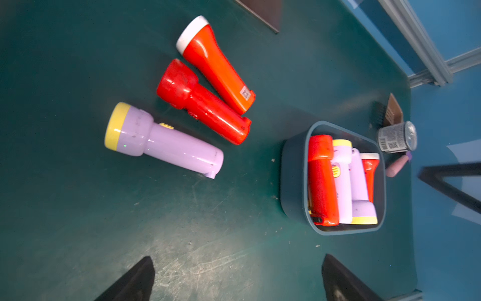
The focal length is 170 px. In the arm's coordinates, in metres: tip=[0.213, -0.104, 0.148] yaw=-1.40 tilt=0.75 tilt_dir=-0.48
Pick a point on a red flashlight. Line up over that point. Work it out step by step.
Red flashlight: at (179, 90)
Where the gripper would land: (185, 211)
Error right in the image ≈ -0.018 m
Error up in the image ≈ 0.129 m
Image right, in the arm's axes = (cos(yaw), sin(yaw)) = (cos(-1.40), sin(-1.40)) = (0.170, -0.985)
Image up, in the arm's axes = (-sin(yaw), cos(yaw)) = (0.985, 0.170)
Move = error right × image right + error up × image up = -0.018 × (0.170, -0.985) + 0.129 × (0.985, 0.170) = (0.124, 0.040) m
New position = tip + move = (0.213, -0.104) + (0.124, 0.040) = (0.337, -0.064) m
Length of the move = √(0.124² + 0.040²) = 0.130 m
Lined up to begin with (within 0.02 m)? 0.130 ≥ 0.02, so no
